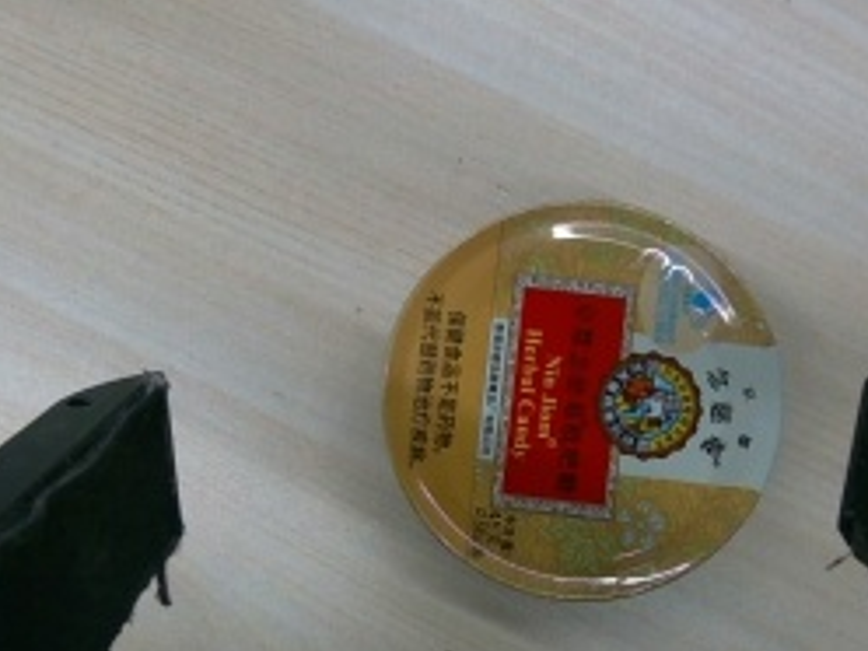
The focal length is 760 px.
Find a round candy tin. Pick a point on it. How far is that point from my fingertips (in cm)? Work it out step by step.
Where the fingertips would meet: pixel (503, 404), depth ≈ 11.2 cm
Round candy tin: pixel (582, 400), depth ≈ 12.5 cm
Ahead = object depth - fingertip depth = 12.5 - 11.2 = 1.3 cm
Right of the fingertips ≈ 1.4 cm
Down from the fingertips ≈ 0.0 cm
Total distance = √(ahead² + right² + down²) = √(1.3² + 1.4² + 0.0²) = 1.9 cm
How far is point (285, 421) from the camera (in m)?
0.155
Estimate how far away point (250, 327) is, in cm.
15.6
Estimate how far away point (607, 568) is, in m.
0.125
